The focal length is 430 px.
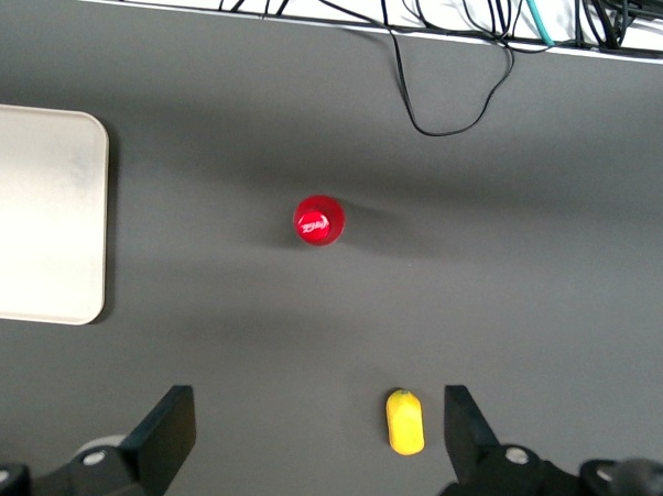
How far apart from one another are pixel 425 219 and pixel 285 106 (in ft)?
0.726

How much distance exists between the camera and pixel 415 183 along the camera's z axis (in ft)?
1.719

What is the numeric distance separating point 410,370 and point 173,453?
0.463 m

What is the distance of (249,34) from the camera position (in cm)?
50.9

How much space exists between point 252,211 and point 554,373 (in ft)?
1.457

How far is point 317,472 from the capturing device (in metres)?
0.569

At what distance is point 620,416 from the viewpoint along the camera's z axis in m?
0.552

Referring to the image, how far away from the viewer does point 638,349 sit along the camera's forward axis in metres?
0.541

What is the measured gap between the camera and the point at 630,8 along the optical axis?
0.494 metres

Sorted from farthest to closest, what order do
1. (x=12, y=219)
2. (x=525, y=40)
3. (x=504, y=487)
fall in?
(x=12, y=219), (x=525, y=40), (x=504, y=487)

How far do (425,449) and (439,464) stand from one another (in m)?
0.030

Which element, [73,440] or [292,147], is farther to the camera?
[73,440]

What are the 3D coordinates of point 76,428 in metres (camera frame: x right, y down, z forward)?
(-0.340, 0.241, 0.569)

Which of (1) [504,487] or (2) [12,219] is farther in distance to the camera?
(2) [12,219]

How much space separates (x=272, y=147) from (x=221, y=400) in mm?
335

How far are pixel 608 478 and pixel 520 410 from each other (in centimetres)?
53.4

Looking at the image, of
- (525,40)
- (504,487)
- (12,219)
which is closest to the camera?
(504,487)

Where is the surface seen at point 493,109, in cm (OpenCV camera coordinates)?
(19.9, -17.0, 51.2)

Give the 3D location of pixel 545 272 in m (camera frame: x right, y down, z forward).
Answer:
(0.273, 0.031, 0.533)

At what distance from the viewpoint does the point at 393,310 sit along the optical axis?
1.779ft

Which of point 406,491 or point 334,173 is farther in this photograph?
point 406,491

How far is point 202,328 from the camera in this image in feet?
1.804

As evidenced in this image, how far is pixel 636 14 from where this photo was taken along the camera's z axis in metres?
0.495
